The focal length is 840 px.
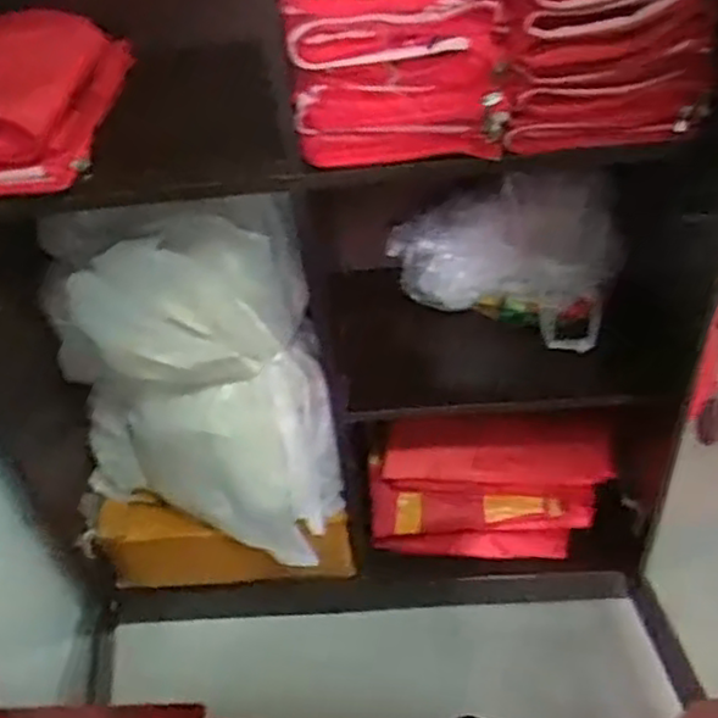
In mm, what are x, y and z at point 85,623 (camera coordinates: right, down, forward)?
(-422, 408, 1293)

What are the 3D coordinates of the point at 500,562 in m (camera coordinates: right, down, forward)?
(0.221, 0.319, 1.322)

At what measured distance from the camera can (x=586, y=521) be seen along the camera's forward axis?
1286 millimetres

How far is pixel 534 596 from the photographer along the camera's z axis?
135.7 cm

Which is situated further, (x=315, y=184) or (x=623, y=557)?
(x=623, y=557)

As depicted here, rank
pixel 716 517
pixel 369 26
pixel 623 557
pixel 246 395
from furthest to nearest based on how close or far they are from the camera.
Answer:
pixel 716 517
pixel 623 557
pixel 246 395
pixel 369 26

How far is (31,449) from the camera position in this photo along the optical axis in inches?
48.09

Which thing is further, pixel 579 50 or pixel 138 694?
pixel 138 694

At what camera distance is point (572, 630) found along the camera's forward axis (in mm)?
1382

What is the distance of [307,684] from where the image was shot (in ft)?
4.53

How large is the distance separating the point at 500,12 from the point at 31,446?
891mm

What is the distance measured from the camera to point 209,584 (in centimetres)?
128.7

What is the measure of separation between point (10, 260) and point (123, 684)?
685mm

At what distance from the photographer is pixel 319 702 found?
138.0 centimetres

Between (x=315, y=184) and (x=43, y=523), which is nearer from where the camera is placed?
(x=315, y=184)

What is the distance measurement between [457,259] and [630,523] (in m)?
0.53

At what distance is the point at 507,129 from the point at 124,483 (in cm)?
80.6

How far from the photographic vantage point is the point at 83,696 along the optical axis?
131.2 cm

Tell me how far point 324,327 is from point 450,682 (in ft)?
2.03

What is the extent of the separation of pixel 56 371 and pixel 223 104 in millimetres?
543

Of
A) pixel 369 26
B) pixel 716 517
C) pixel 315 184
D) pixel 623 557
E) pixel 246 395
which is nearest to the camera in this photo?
pixel 369 26

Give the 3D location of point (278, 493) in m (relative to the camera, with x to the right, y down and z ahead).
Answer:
(-0.111, 0.184, 1.154)

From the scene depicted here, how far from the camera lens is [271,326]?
1061 mm
